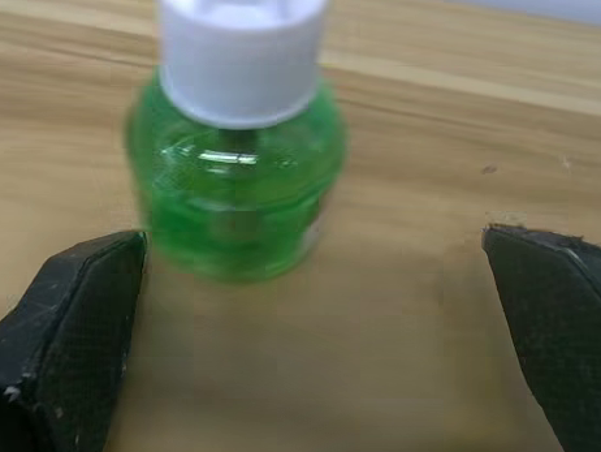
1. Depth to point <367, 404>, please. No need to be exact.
9 centimeters or so.
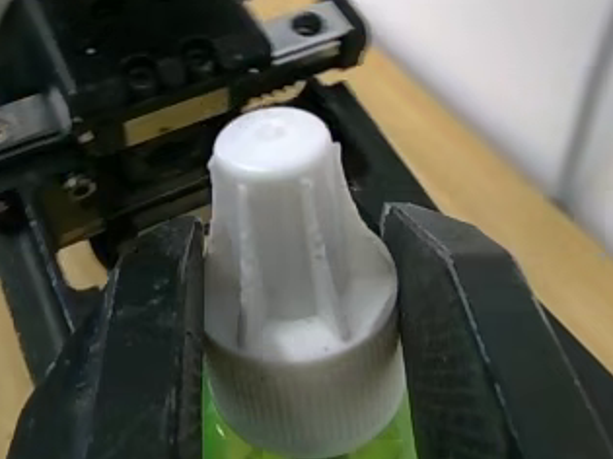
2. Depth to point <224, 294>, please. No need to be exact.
9 centimeters or so.
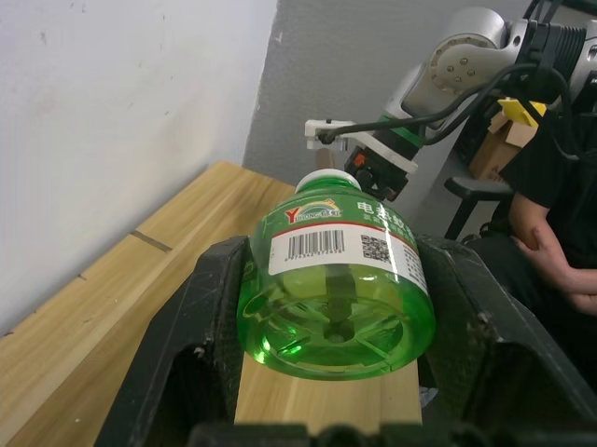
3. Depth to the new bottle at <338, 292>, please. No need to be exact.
7 centimeters or so.
